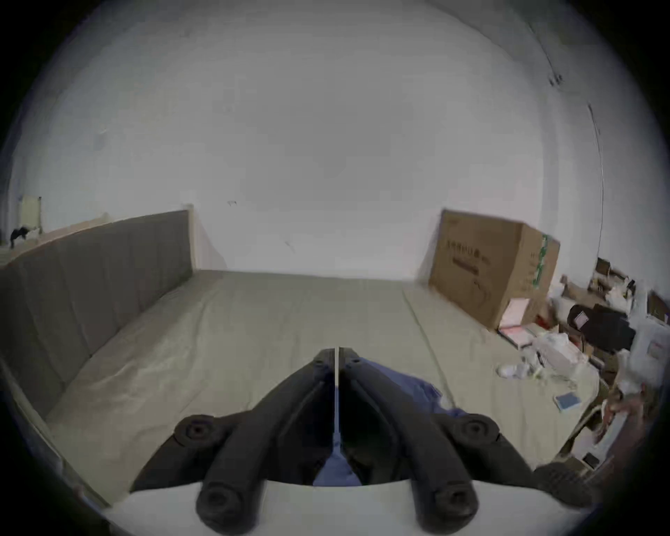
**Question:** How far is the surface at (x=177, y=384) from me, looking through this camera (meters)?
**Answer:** about 0.316m

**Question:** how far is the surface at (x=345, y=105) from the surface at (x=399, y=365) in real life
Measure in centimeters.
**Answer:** about 124.5cm

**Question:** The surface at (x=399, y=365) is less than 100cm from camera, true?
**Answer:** yes

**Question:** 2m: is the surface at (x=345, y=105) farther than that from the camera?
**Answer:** no

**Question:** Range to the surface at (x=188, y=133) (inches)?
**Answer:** about 30.4in

